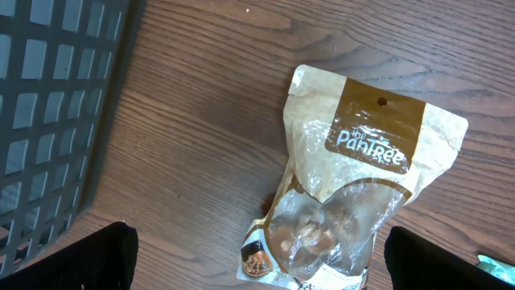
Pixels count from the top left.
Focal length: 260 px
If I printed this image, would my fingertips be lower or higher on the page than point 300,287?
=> higher
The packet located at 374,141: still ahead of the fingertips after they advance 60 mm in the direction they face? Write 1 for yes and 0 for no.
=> 1
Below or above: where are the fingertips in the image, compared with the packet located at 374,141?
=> below
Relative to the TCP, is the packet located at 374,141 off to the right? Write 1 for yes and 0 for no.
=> 1
